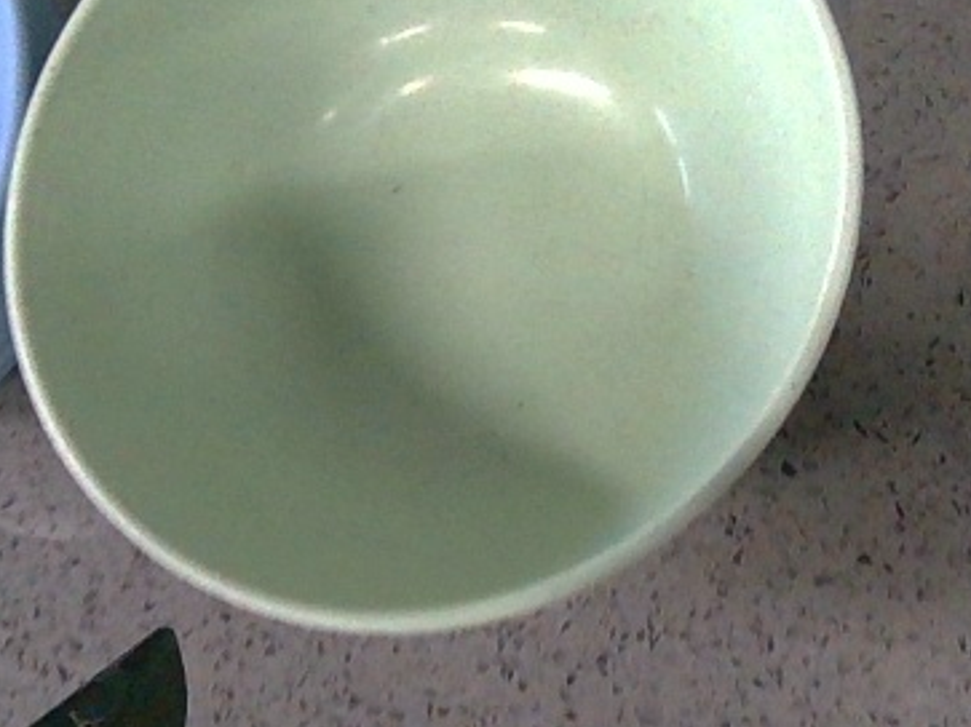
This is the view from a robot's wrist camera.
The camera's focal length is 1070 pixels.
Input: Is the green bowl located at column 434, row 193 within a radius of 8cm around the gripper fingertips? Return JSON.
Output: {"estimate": false}
